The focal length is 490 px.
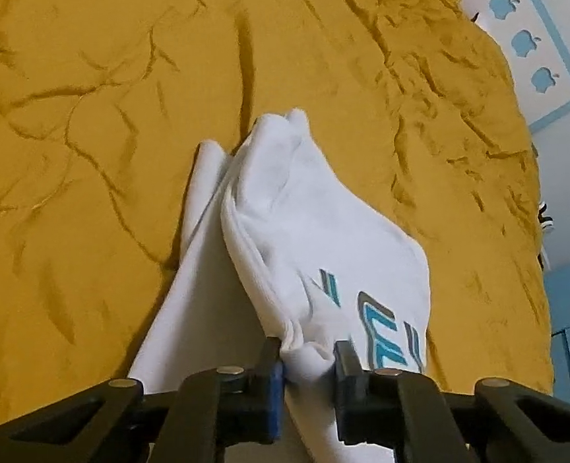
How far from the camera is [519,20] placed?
1.588 metres

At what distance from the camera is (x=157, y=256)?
0.262m

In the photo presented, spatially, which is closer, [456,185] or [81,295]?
[81,295]

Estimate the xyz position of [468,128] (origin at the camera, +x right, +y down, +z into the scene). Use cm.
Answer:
(47.5, -27.0, 119.7)

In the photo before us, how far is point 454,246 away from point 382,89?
0.278 metres

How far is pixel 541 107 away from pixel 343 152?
1.598 m

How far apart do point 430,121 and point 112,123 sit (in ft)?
2.523

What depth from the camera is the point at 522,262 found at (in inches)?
42.21

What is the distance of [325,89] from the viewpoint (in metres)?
0.564

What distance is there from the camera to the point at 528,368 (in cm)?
77.4

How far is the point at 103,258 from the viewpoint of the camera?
9.08 inches

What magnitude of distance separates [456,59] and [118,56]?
1.182 m

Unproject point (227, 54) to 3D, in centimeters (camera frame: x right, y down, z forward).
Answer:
(-5.2, -15.6, 41.4)

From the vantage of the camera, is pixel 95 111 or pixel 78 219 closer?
pixel 78 219

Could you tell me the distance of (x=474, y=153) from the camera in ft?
3.727

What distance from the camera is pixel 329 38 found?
68.0 cm

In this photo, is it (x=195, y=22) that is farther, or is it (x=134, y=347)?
(x=195, y=22)

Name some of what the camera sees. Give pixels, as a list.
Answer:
- small white T-shirt (311, 248)
